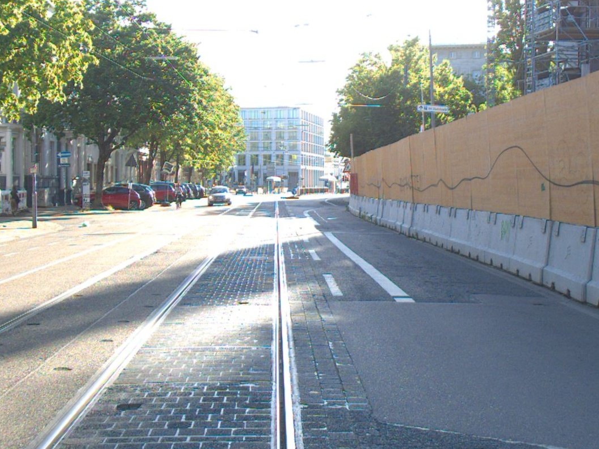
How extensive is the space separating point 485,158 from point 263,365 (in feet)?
41.2

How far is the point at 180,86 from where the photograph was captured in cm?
5362

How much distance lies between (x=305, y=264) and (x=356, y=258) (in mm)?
1984

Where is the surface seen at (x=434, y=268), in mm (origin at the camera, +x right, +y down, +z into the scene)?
(2541, 795, 17306)

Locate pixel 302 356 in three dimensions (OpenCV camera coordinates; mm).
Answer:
(28, 1119, 8189)

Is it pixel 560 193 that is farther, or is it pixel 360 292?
pixel 560 193

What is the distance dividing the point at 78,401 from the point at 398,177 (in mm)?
26884

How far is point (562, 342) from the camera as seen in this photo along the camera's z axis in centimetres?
948

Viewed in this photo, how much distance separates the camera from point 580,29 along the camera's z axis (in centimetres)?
4339

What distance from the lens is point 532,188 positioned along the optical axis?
52.1 feet

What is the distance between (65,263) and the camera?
18.1m

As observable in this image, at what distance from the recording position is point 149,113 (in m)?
57.2

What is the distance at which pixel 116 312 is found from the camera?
11.0 meters

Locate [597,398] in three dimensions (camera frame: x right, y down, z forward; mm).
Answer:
(2271, 1263, 7045)

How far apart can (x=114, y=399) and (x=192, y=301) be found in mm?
5425

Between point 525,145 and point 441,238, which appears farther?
point 441,238

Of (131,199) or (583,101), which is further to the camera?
(131,199)

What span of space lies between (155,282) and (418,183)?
15.1m

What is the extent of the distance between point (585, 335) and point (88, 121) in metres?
41.2

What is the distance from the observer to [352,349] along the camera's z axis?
8602 mm

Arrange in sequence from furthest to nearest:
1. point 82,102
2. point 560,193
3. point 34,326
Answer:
point 82,102
point 560,193
point 34,326

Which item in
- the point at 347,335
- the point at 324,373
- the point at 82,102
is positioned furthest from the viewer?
the point at 82,102

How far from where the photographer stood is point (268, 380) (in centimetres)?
730
